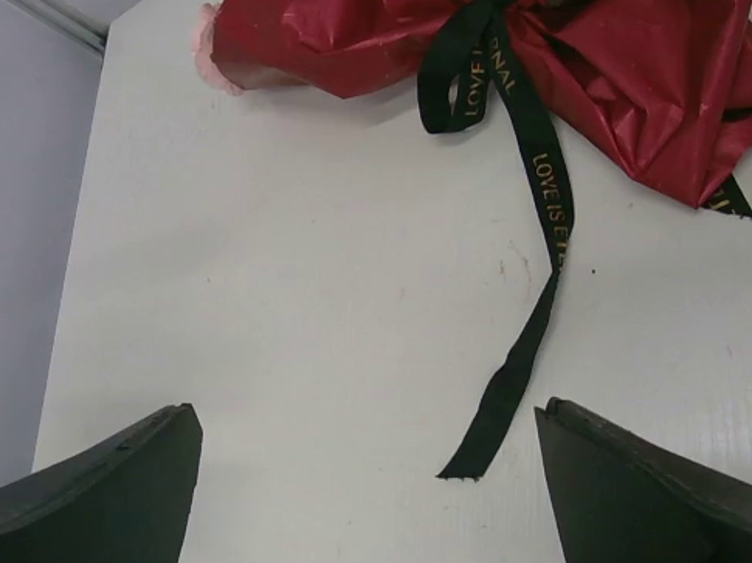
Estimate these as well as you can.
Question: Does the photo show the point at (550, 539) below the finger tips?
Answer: Yes.

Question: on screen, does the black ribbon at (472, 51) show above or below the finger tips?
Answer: The black ribbon at (472, 51) appears above the finger tips in the image.

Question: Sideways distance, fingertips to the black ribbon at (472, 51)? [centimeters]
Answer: About 6.4 centimeters to the right, I think.

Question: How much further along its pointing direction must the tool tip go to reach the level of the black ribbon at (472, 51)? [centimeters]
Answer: Looks like 30.4 centimeters.

